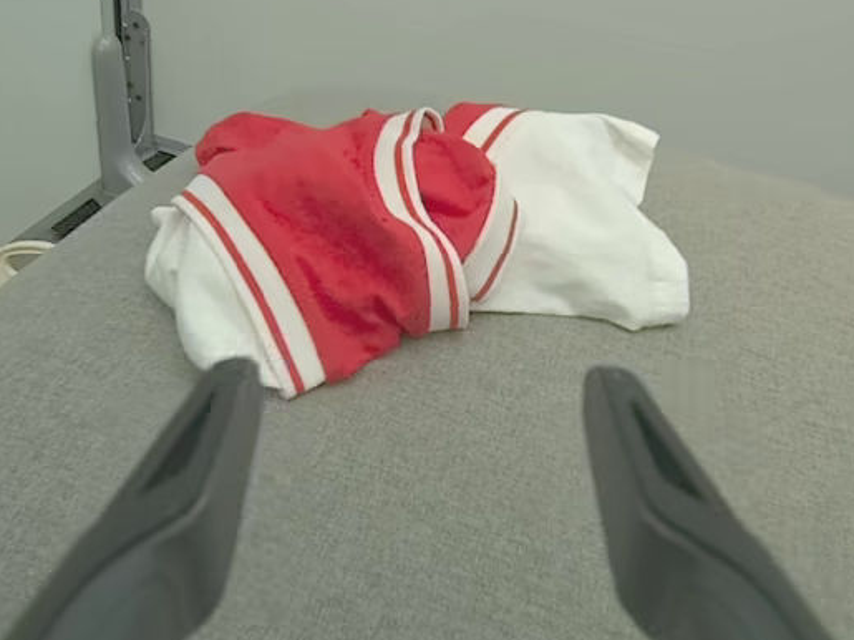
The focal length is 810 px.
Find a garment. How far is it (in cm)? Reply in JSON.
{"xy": [377, 226], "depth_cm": 31.0}
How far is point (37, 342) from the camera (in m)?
0.325
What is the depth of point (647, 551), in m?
0.081
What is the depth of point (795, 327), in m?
0.379
